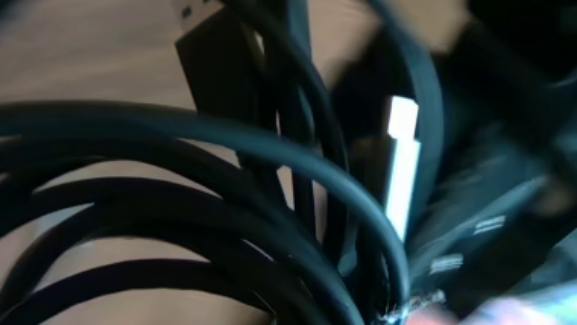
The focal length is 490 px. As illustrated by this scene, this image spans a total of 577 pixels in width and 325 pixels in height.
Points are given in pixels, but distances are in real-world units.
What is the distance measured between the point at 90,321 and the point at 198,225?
21.6 centimetres

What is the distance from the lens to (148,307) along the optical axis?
318mm

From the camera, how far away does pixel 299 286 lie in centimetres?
7.4

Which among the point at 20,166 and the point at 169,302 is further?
the point at 169,302

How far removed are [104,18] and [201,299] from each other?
244mm

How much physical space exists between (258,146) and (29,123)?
0.103 ft

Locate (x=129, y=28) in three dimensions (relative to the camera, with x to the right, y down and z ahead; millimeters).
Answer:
(-70, -60, 236)

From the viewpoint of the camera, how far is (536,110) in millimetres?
145

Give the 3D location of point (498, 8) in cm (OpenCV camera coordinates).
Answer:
(6.0, -4.4, 13.4)

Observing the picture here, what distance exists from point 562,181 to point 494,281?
42 mm

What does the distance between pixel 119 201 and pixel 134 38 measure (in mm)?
177

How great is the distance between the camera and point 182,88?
292mm

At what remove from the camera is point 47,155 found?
8.0cm

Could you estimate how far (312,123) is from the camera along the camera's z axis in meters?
0.100

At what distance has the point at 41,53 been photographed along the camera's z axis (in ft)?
0.640

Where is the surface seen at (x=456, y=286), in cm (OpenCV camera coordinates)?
(5.8, 4.3, 16.4)

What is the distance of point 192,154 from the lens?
80mm

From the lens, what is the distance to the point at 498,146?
0.143m

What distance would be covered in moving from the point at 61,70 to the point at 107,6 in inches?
1.37
